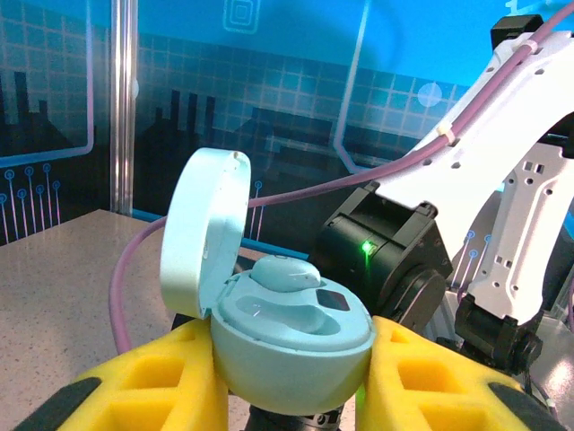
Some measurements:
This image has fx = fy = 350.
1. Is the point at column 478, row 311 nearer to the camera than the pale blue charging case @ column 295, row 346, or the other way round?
The pale blue charging case @ column 295, row 346
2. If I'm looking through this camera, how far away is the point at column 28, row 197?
64.4cm
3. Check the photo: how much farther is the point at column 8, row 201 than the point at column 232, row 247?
49.8cm
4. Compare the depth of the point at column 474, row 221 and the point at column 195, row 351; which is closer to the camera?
The point at column 195, row 351
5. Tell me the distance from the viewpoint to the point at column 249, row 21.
69.6cm
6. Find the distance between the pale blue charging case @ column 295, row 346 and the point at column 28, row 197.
75.6cm
